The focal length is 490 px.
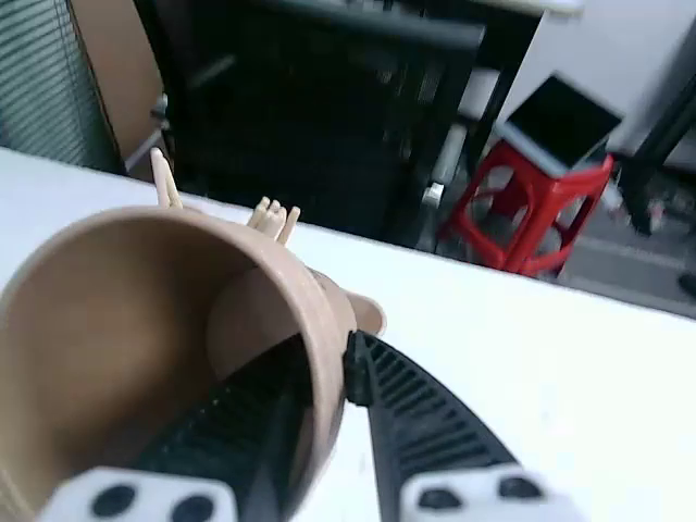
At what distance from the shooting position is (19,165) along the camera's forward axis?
52.1 cm

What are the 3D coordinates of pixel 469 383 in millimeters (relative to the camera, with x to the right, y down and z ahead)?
(96, 107, 430)

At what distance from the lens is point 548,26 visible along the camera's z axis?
6.907 feet

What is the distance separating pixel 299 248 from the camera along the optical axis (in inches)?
19.86

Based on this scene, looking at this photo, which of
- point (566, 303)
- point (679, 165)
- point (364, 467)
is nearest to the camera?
point (364, 467)

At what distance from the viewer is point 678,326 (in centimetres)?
52.9

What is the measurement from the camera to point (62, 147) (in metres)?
1.185

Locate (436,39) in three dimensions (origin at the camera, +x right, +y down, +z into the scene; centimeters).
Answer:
(8.7, -25.1, 55.6)

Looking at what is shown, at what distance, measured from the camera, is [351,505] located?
0.339 metres

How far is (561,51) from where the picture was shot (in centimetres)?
216.8

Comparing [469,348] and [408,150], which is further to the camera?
[408,150]

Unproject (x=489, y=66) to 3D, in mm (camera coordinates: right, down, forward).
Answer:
(477, -714, 1806)

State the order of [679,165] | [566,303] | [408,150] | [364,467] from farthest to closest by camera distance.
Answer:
[679,165], [408,150], [566,303], [364,467]

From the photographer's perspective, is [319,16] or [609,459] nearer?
[609,459]

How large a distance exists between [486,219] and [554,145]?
1.421 ft

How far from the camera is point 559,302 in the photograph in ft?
1.704

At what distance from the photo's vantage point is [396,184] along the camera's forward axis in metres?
0.823

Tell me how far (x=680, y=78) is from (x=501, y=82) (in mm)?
951

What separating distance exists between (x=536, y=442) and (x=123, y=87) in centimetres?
126.5

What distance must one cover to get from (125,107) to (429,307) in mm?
1127

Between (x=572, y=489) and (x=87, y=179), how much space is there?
1.784ft

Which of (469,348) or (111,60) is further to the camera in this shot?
(111,60)

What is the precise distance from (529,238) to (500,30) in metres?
0.756
